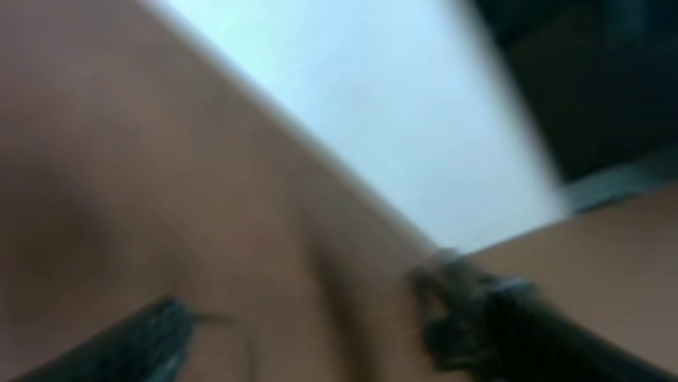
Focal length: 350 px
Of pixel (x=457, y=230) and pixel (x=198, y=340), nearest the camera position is pixel (x=198, y=340).
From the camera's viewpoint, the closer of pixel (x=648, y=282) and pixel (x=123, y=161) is pixel (x=123, y=161).
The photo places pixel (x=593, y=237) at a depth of 0.89 m.
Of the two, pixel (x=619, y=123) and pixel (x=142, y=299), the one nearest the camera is pixel (x=142, y=299).
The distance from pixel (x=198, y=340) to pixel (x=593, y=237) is 0.97 m.
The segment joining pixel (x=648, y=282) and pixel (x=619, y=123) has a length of 0.37 m.
